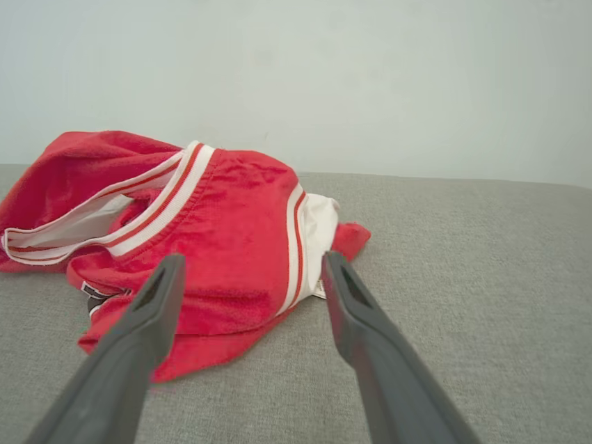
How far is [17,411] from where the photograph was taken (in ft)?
0.564

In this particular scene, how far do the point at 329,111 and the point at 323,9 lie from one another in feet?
0.451

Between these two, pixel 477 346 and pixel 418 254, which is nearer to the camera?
pixel 477 346

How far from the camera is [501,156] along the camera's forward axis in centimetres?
58.3

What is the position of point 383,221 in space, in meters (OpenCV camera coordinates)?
(0.083, 0.000, 0.335)

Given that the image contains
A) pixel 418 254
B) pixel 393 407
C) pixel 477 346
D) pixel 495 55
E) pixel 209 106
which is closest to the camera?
pixel 393 407

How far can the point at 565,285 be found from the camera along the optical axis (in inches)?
10.62

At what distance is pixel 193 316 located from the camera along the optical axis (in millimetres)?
197

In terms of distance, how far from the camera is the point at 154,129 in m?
0.612

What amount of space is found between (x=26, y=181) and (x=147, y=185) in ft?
0.275

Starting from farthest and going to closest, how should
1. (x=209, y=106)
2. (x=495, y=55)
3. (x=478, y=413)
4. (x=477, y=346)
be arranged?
(x=209, y=106) > (x=495, y=55) > (x=477, y=346) > (x=478, y=413)

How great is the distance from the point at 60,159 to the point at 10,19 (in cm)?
53.6

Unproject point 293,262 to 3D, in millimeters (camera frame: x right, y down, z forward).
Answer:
(-2, 24, 206)

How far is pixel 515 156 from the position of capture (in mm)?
580

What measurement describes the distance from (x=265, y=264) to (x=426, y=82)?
46.1cm

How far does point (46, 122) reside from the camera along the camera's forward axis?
0.623 m

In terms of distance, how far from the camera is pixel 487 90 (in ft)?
1.769

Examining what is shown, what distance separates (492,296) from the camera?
10.02 inches

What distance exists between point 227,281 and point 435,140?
1.622 ft

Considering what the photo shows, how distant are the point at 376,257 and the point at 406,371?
22.0 centimetres

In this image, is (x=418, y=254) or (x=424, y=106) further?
(x=424, y=106)

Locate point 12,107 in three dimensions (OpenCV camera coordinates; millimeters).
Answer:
(-539, -221, 614)

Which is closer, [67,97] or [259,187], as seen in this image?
[259,187]
